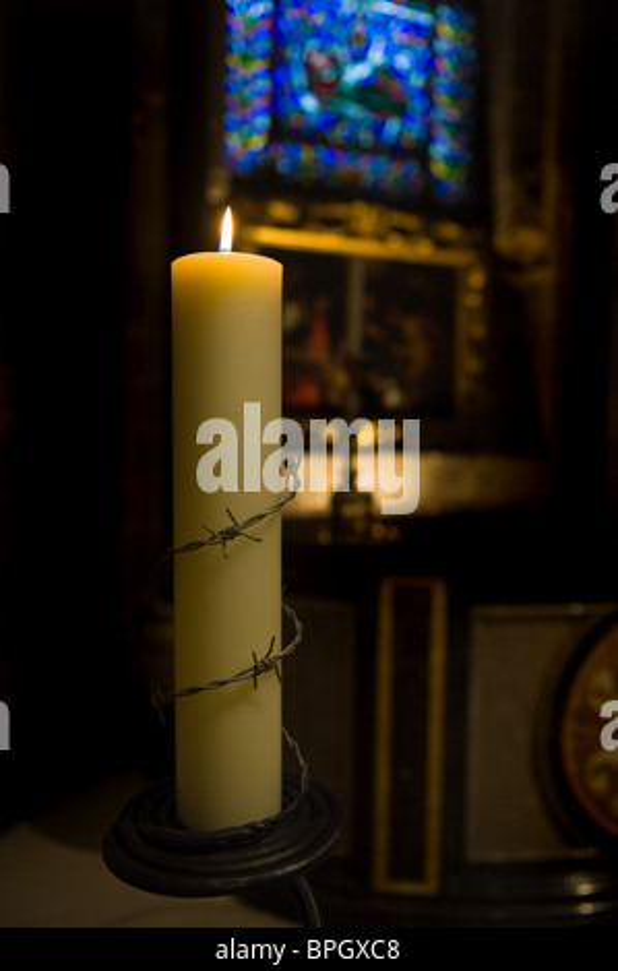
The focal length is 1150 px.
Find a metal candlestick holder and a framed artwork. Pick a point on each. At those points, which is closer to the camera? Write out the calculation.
Metal candlestick holder: pixel (228, 850), depth ~ 81.0 cm
Framed artwork: pixel (379, 329), depth ~ 239.0 cm
Compare the depths: 81.0 < 239.0
Closer to the camera: metal candlestick holder
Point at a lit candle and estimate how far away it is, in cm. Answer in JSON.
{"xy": [246, 573], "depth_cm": 81.6}
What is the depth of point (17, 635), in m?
1.711
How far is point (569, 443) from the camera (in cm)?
245.9
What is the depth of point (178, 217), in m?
2.107
